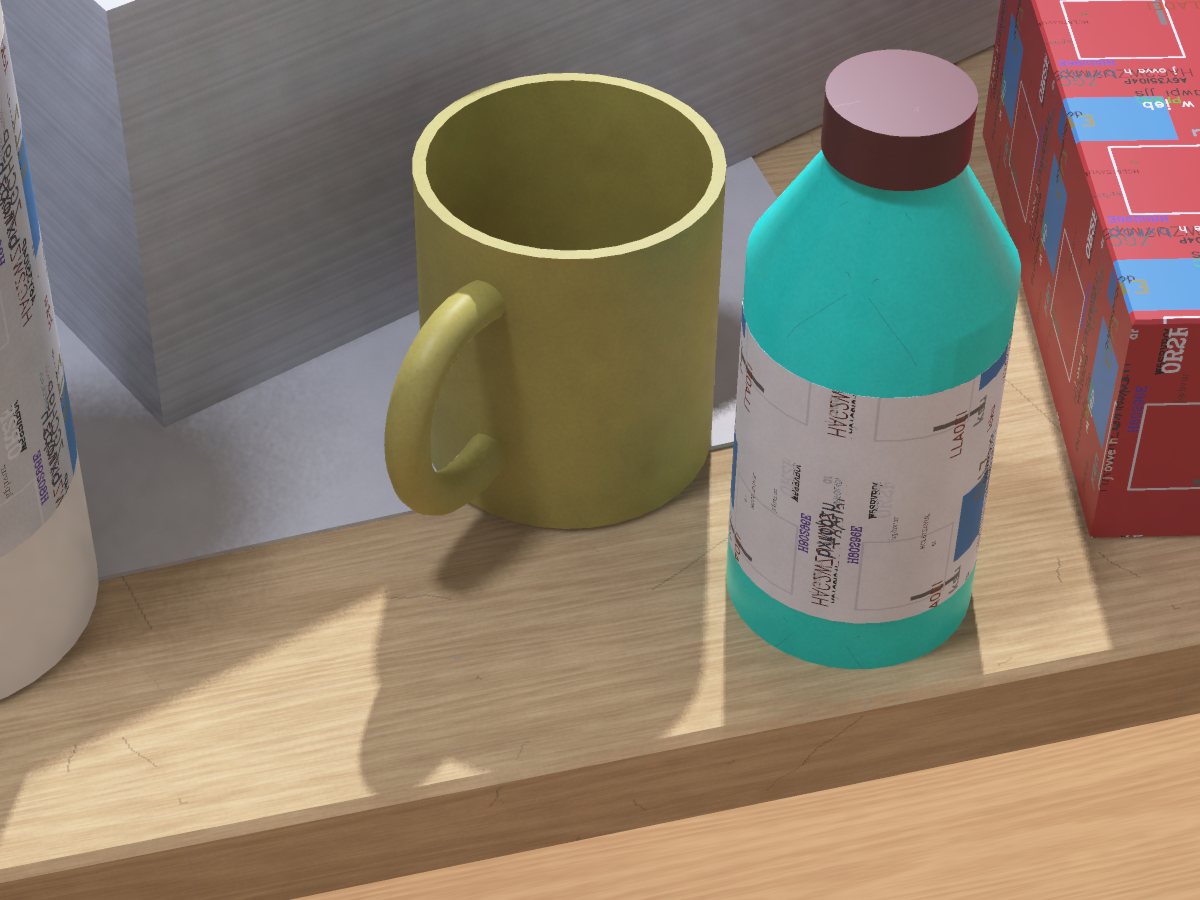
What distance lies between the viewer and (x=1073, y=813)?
57.36 inches

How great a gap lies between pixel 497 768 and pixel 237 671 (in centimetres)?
6.5

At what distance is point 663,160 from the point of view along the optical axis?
604mm

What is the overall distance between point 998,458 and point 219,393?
0.632 feet

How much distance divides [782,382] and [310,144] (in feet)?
0.47

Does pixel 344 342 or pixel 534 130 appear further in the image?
pixel 344 342

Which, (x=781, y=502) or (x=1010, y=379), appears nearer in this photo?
(x=781, y=502)

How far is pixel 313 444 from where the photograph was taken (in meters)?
0.62

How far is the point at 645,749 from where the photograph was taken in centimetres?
55.6

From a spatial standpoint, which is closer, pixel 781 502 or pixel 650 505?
pixel 781 502

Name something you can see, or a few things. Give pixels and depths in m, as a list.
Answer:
- bottle (871, 375): 0.515 m

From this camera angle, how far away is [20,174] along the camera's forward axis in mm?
501

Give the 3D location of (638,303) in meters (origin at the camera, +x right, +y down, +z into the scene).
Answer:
(0.008, -0.032, 0.562)

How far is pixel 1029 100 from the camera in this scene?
66.0 centimetres

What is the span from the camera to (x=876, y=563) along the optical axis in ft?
1.80

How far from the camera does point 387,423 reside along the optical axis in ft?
1.81

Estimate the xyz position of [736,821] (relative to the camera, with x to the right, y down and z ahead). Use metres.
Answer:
(0.077, 0.211, 1.450)

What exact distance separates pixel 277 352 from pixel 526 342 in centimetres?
9.7
